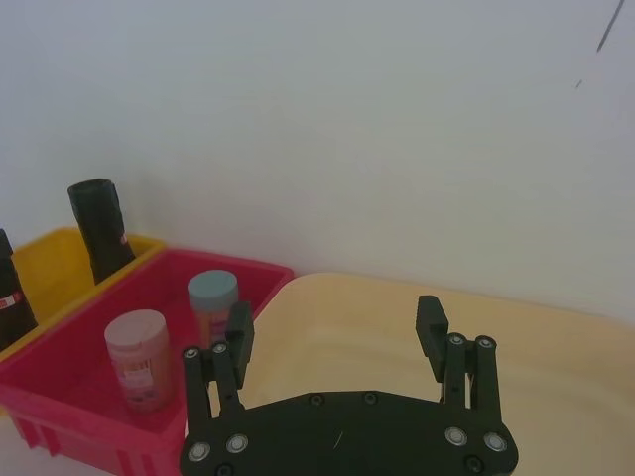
farther from camera (the spot at (x=455, y=152) vs the spot at (x=281, y=177)): the spot at (x=281, y=177)
camera-nearest of the spot at (x=450, y=164) and the spot at (x=109, y=113): the spot at (x=450, y=164)
Euclidean distance the cream tub near (x=348, y=288) to the spot at (x=108, y=104): 358 millimetres
closer to camera (the bag near (x=9, y=282) vs the spot at (x=108, y=104)): the bag near (x=9, y=282)
nearest to cam (the cream tub near (x=348, y=288)|the spot at (x=143, y=215)): the cream tub near (x=348, y=288)
line length the bag near (x=9, y=282) to the spot at (x=428, y=331): 397 millimetres
